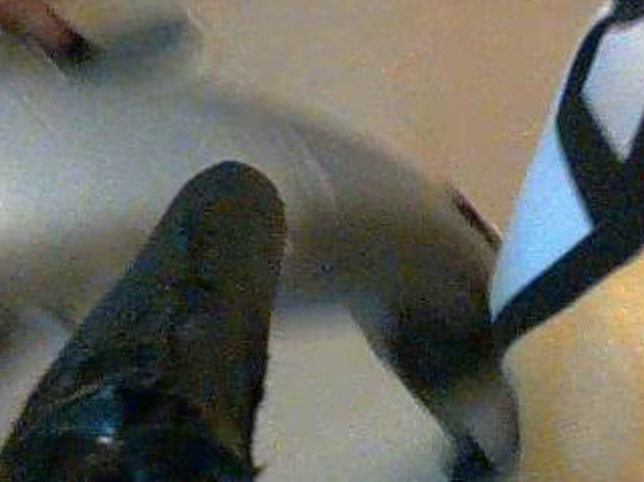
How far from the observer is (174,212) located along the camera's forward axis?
0.306 feet

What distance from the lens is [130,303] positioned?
2.98 inches

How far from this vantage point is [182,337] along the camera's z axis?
0.070 m

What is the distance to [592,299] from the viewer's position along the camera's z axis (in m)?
0.110

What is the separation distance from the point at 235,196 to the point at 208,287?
0.069 ft

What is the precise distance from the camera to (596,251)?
11.1 cm

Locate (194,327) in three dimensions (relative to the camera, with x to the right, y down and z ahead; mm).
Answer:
(-11, 7, 72)

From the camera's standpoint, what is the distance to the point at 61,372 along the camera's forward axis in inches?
2.77

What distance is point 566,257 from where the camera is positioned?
116 mm

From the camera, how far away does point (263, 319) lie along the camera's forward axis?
0.273 feet

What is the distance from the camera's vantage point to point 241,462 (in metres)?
0.071

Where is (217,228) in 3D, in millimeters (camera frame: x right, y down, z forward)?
(-11, -1, 88)

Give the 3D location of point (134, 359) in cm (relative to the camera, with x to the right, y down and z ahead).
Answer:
(-1.5, 0.9, 6.8)
